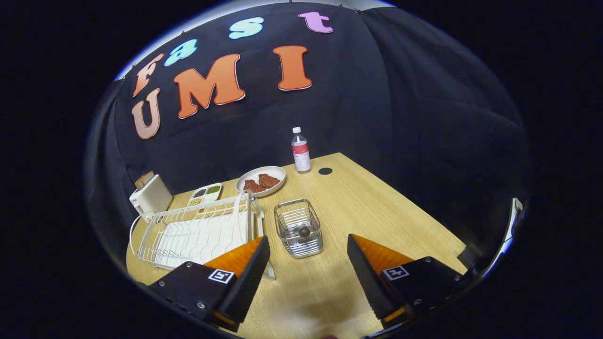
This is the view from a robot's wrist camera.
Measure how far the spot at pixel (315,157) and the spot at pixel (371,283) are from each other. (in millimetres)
730 millimetres

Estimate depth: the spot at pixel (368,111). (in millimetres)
657 millimetres

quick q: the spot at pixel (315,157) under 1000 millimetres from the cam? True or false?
True

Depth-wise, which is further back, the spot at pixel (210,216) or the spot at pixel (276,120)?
The spot at pixel (276,120)

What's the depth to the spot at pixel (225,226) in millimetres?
361 millimetres

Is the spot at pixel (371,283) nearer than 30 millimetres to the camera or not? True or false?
False

